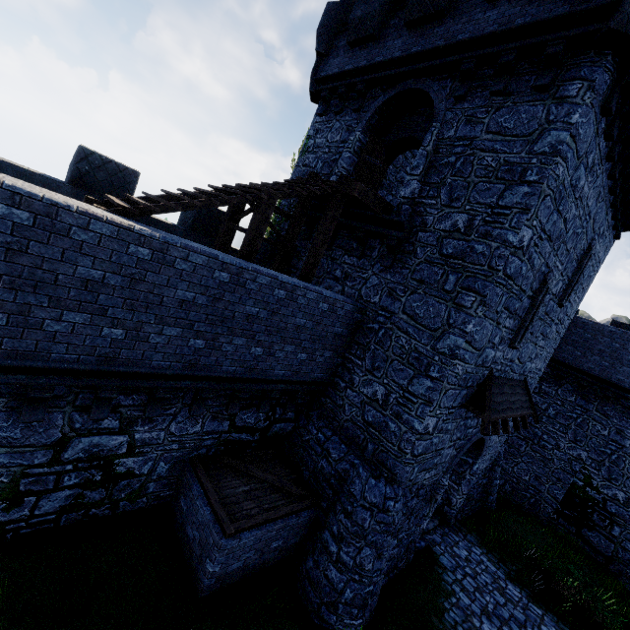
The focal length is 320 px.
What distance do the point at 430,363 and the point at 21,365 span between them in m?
7.97

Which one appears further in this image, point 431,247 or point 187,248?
point 431,247

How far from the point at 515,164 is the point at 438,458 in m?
8.02

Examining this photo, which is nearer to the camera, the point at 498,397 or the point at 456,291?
the point at 456,291

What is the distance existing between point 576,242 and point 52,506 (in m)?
15.2

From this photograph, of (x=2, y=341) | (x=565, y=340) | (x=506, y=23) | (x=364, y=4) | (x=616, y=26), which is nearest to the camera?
(x=2, y=341)

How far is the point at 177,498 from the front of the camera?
26.2 ft

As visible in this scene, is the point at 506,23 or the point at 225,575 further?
the point at 506,23

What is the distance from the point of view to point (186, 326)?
6.24 metres

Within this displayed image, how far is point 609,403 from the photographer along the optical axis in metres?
15.6

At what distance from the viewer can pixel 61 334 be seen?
500cm

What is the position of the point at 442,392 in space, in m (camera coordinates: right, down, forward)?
(3.13, 1.90, 7.73)

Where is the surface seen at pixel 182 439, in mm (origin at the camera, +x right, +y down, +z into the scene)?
(-3284, 3088, 7812)

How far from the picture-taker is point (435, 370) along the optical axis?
775cm

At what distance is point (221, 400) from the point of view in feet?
26.6

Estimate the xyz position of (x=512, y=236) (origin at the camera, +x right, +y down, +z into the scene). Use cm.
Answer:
(449, -178, 716)

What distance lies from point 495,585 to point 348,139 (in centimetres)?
1590

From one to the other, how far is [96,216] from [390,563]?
1067 centimetres

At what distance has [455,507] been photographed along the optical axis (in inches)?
498

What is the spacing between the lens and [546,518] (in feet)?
54.0

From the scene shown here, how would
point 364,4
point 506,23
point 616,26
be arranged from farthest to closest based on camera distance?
1. point 364,4
2. point 506,23
3. point 616,26

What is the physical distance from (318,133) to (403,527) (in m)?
14.1

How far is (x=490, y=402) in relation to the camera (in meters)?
8.67
